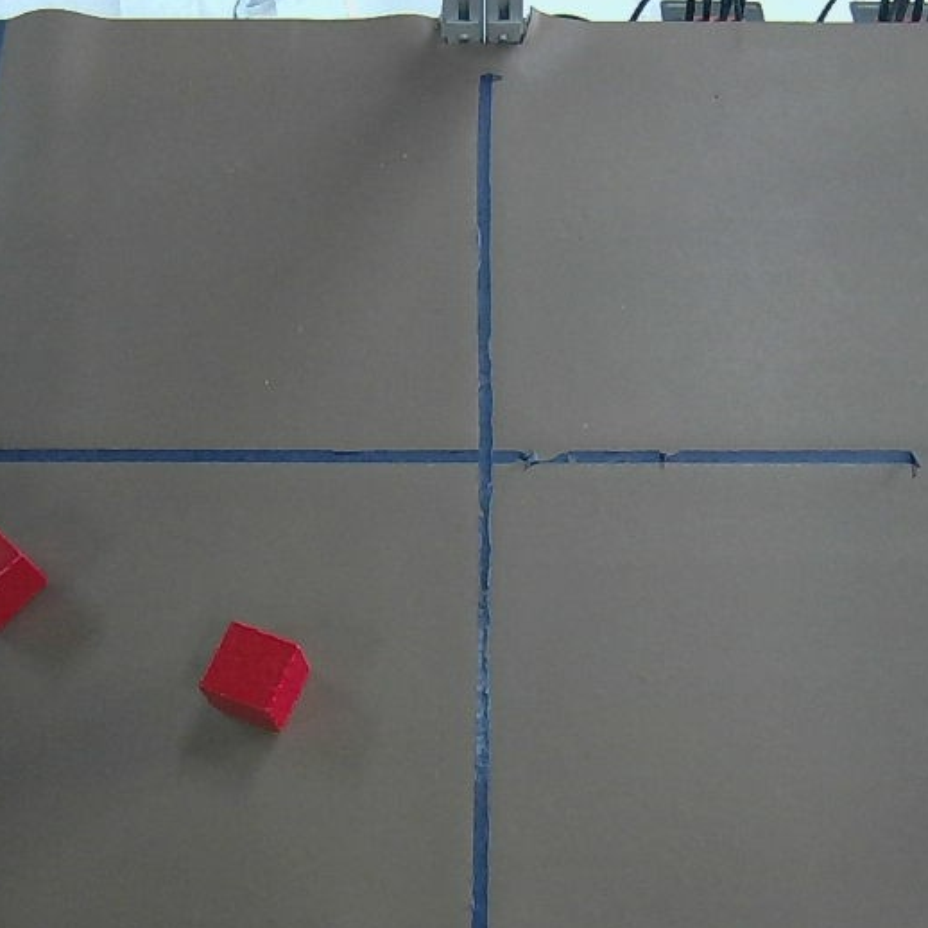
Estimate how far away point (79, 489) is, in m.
0.886
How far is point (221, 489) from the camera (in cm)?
89.0
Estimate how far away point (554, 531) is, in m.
0.878
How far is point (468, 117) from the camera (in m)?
1.002
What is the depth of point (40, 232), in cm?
96.3
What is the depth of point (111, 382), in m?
0.919
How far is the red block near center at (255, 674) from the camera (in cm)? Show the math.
Opposite edges: (212, 653), (298, 696)
Real size ≈ 6.2 cm
Apparent size = √((298 - 212)² + (696 - 653)²) = 96 px
Focal length ≈ 1250 px
Distance = focal length × real size / apparent size = 1250 × 6.2 / 96 = 80.7 cm
